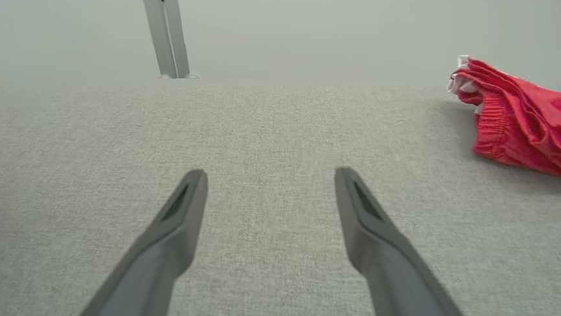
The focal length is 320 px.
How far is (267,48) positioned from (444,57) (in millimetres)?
405

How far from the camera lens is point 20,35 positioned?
70.8 centimetres

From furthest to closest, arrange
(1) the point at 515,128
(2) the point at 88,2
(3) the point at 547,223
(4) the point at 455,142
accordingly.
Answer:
(2) the point at 88,2, (4) the point at 455,142, (1) the point at 515,128, (3) the point at 547,223

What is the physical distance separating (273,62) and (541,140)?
0.601 m

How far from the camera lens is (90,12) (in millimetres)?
684

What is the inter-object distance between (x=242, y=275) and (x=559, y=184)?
257mm

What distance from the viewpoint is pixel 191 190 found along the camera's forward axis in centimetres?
9.5

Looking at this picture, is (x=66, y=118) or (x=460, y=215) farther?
(x=66, y=118)

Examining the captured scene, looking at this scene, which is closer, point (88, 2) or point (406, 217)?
point (406, 217)

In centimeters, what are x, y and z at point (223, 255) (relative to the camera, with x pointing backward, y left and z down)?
(-19.9, 3.6, 6.1)

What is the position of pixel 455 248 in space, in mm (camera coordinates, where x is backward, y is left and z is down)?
(-210, -110, 57)

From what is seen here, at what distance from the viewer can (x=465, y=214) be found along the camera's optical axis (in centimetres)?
23.2

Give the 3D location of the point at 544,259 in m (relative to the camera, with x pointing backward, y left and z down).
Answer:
(-0.206, -0.163, 0.063)

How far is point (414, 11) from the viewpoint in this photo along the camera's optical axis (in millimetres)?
695

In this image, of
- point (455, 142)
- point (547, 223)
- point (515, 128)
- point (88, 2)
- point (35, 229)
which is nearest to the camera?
point (35, 229)

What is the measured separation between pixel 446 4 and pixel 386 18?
12.4 centimetres

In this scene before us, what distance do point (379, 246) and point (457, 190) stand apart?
0.205 meters

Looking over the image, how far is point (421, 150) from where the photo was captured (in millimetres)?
291

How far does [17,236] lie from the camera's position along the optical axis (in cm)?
20.4

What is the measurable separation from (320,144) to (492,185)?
0.137 m

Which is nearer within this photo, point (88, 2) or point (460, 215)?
point (460, 215)

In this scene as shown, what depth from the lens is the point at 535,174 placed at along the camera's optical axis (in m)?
0.270

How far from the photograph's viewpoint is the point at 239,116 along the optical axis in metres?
0.330
